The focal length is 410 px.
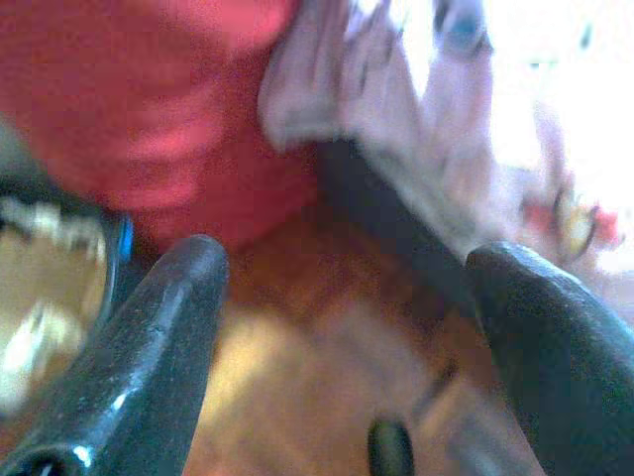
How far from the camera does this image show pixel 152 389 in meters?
0.06

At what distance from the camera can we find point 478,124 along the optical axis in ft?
1.20

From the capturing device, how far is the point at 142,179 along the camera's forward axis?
0.51 metres

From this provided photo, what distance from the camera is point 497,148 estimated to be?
0.36 m

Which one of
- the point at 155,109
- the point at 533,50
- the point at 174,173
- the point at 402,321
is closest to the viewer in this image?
the point at 533,50

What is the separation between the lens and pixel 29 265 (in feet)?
1.80

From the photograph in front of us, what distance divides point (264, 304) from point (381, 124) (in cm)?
43.8

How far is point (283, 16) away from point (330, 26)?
0.06 metres

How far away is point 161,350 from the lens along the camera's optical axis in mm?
62

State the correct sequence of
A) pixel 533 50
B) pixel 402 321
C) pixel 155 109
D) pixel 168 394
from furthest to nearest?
pixel 402 321
pixel 155 109
pixel 533 50
pixel 168 394

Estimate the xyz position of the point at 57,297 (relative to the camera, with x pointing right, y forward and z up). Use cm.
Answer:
(-35.7, 55.2, -8.7)

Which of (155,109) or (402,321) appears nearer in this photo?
(155,109)

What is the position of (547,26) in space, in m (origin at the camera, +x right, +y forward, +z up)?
(0.210, 0.359, 0.189)

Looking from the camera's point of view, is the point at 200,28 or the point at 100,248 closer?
the point at 200,28

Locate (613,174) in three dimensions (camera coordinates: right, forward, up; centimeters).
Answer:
(25.0, 33.3, 5.2)

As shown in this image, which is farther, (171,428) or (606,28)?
(606,28)

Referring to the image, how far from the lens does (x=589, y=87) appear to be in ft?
1.14

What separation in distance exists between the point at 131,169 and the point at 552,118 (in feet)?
1.50

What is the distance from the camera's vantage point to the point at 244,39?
43.8 cm

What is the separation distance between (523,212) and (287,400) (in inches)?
19.20

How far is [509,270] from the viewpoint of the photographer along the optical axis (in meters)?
0.09

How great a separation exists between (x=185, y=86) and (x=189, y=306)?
420 millimetres

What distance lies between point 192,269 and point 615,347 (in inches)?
2.95
